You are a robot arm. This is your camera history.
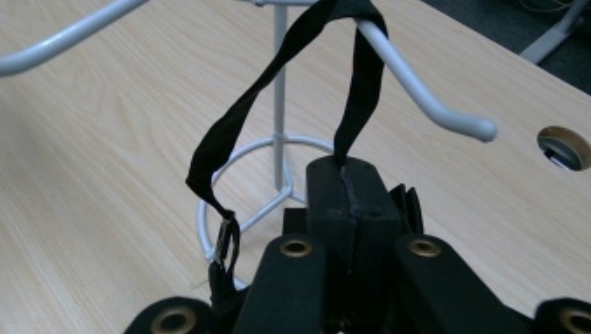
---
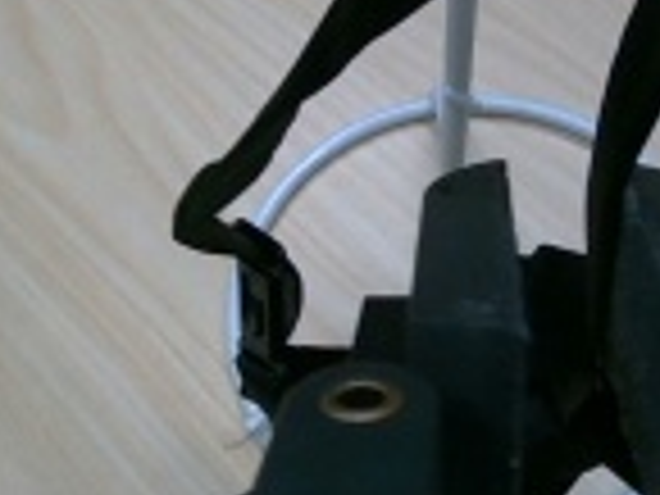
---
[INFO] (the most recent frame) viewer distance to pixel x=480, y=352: 0.078 m.
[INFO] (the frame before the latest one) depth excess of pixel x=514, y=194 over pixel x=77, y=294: 0.055 m.
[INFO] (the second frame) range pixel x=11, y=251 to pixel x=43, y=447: 0.059 m.
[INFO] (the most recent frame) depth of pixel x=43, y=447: 0.265 m.
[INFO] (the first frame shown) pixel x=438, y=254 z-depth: 0.070 m.
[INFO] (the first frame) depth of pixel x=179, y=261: 0.265 m.
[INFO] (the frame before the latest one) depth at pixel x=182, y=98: 0.348 m.
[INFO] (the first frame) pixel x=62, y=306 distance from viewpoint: 0.246 m.
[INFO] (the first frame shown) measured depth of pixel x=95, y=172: 0.301 m.
